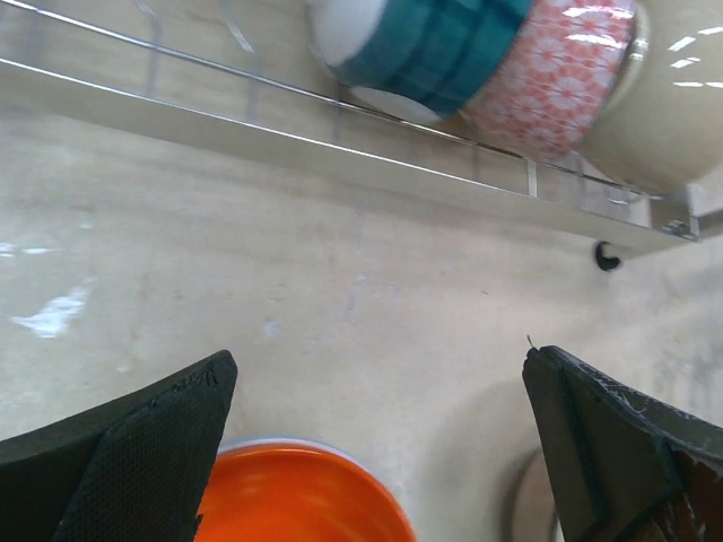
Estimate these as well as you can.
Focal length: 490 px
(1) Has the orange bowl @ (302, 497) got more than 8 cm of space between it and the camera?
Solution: yes
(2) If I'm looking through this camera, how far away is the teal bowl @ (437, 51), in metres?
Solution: It's roughly 0.171 m from the lens.
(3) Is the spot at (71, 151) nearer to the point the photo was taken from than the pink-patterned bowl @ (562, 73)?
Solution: no
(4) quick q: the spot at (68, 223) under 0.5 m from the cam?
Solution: yes
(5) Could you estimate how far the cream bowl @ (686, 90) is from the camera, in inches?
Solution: I'd say 8.3 in.
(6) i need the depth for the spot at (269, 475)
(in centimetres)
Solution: It's 17.1 cm away.
